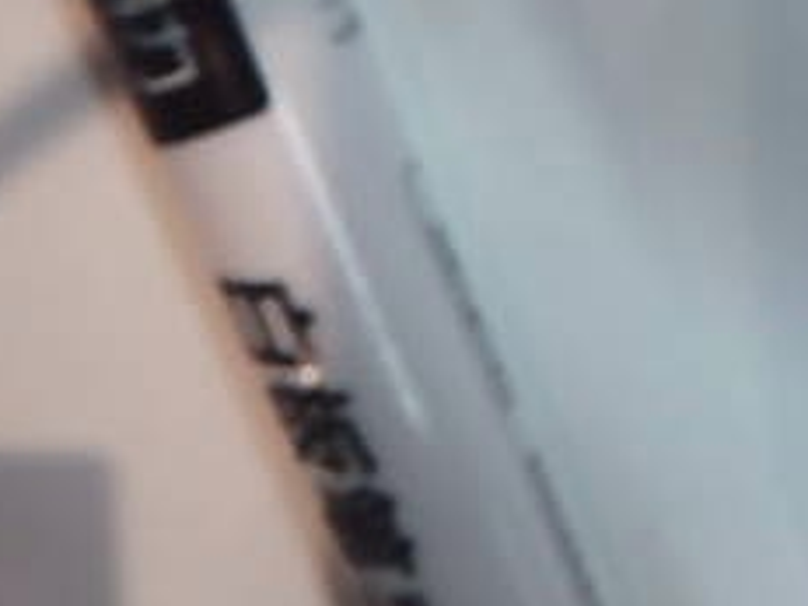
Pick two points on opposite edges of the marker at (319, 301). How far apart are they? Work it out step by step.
Physical size ≈ 1.4 cm
Opposite edges: (239, 336), (445, 248)
Apparent size = √((445 − 239)² + (336 − 248)²) = 224 px
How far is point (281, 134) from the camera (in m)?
0.09
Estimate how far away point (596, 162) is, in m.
0.11
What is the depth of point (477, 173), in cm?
10.7
